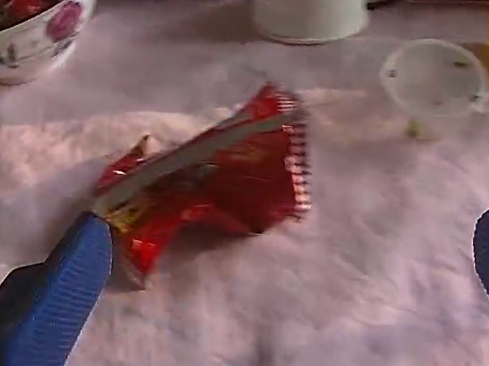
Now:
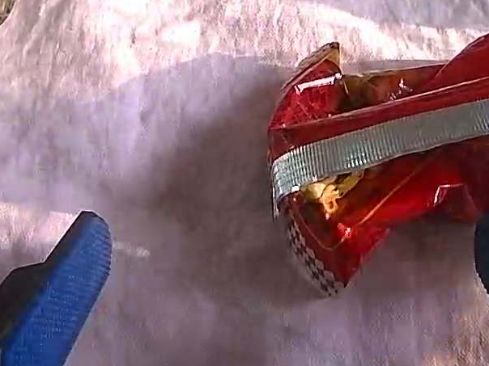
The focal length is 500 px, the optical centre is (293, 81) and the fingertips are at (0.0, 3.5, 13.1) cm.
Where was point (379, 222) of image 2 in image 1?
[154, 232]
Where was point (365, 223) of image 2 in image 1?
[148, 237]
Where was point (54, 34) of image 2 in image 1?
out of view
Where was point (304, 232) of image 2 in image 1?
[119, 247]
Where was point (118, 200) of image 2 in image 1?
[30, 250]
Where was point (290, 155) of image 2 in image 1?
[96, 202]
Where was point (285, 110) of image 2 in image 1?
[103, 181]
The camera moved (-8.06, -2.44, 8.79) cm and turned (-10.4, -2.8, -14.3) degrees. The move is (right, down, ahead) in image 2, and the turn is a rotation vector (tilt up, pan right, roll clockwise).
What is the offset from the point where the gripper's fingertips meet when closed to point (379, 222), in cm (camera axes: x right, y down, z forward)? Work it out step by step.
Match in image 1: (154, 232)
Lens distortion: too large to triangulate
Estimated depth ≈ 12.3 cm
Right of the camera ≈ 2.2 cm
Down from the camera ≈ 3.6 cm
From the fingertips = (right, down, depth) - fingertips = (2.2, 3.6, 12.3) - (0.0, 3.5, 13.1) = (2.2, 0.1, -0.8) cm
Is that point where the fingertips would close? maybe
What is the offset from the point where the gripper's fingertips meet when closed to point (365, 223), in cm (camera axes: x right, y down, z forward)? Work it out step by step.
Match in image 1: (148, 237)
Lens distortion: too large to triangulate
Estimated depth ≈ 12.2 cm
Right of the camera = (x - centre x) · depth / focal length = (365 - 293) · 12.2 / 500 = 1.8 cm
Down from the camera = (y - centre y) · depth / focal length = (223 - 81) · 12.2 / 500 = 3.5 cm
From the fingertips = (right, down, depth) - fingertips = (1.8, 3.5, 12.2) - (0.0, 3.5, 13.1) = (1.8, 0.0, -0.9) cm
Is that point where the fingertips would close? yes
